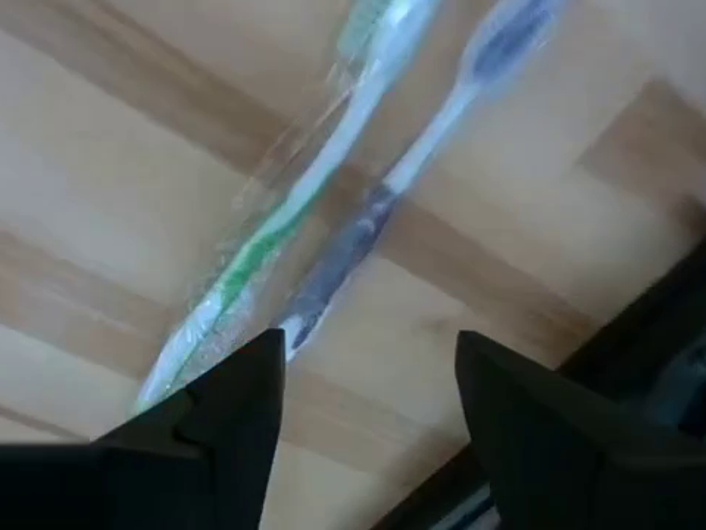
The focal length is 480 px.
- Euclidean distance to the toothbrush at 512,30 from fingertips: 3.4 inches.
